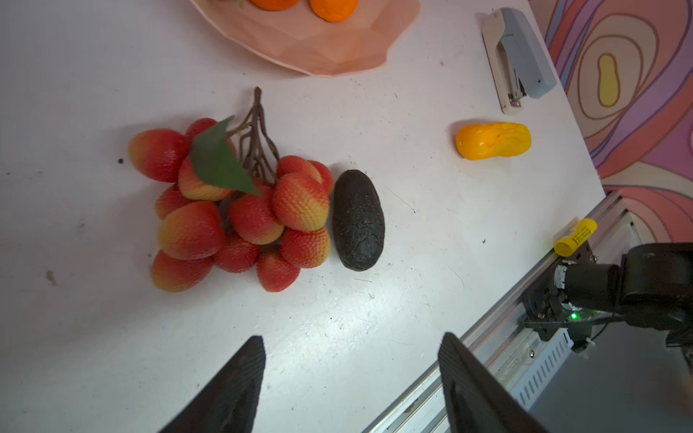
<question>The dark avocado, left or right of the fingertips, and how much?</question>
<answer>right by 11 mm</answer>
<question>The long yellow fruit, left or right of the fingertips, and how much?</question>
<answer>right by 214 mm</answer>
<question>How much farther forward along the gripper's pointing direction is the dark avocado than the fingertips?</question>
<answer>137 mm</answer>
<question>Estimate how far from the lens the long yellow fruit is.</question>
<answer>327 mm</answer>
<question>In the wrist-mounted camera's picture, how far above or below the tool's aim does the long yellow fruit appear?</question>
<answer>up by 24 mm</answer>
